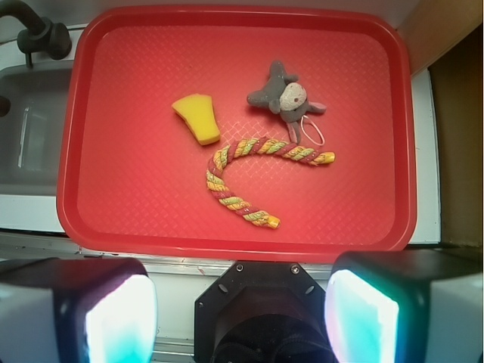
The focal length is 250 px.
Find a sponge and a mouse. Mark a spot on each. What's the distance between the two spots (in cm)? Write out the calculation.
Sponge: at (197, 118), depth ≈ 29.1 cm
Mouse: at (283, 94), depth ≈ 27.4 cm
Offset in the image plane ≈ 10.0 cm
Depth offset = 29.1 - 27.4 = 1.7 cm
Distance = √(offset in the image plane² + depth offset²) = √(10.0² + 1.7²) = 10.1 cm
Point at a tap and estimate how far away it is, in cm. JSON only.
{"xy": [38, 34], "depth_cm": 28.5}
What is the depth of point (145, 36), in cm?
31.3
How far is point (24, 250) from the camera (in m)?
0.305
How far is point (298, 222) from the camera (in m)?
0.290
